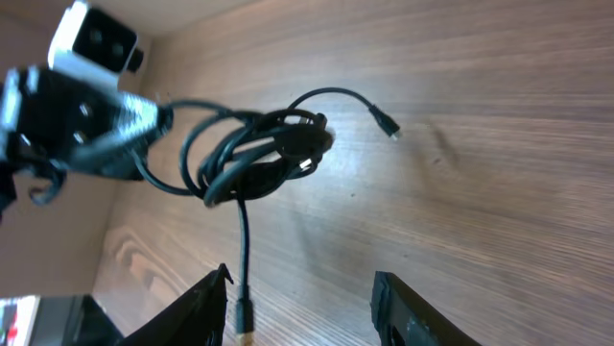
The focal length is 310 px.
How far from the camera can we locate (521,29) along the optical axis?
0.319m

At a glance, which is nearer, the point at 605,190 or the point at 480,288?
the point at 605,190

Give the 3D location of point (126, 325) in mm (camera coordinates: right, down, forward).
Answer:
(-431, 370, 747)

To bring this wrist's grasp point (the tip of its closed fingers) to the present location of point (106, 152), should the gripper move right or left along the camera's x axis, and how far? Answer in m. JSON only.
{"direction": "left", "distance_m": 0.138}

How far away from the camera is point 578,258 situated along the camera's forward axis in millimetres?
263

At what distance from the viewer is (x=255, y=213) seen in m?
0.524

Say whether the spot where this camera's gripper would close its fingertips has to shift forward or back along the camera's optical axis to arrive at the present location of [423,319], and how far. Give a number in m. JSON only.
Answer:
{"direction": "back", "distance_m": 0.030}

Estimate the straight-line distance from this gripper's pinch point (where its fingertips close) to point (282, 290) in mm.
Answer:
392

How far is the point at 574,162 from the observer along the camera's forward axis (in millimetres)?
275

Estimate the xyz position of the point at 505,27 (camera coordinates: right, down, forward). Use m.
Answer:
(0.216, -0.155, 0.330)

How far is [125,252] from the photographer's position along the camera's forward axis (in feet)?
2.667

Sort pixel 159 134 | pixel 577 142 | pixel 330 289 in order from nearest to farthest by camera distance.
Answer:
pixel 159 134 < pixel 577 142 < pixel 330 289

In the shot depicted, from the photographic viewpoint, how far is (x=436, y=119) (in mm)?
359

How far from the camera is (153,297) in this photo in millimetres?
687

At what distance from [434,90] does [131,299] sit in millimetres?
796

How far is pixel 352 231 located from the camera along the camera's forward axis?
1.323ft

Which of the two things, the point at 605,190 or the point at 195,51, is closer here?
the point at 605,190

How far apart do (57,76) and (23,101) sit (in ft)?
0.088

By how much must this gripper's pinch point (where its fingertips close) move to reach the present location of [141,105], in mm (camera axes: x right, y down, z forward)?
(-110, -80, 115)

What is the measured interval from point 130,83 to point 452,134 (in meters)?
0.919

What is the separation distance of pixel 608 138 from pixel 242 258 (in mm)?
470

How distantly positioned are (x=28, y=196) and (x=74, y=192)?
9.5 centimetres

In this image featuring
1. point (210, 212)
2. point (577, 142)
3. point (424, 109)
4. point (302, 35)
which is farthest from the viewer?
point (210, 212)

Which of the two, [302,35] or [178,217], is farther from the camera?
[178,217]

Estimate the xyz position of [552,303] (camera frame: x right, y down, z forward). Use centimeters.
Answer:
(21.6, 11.4, 26.8)

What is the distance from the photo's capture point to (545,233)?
0.279m

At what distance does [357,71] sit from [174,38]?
63.7 centimetres
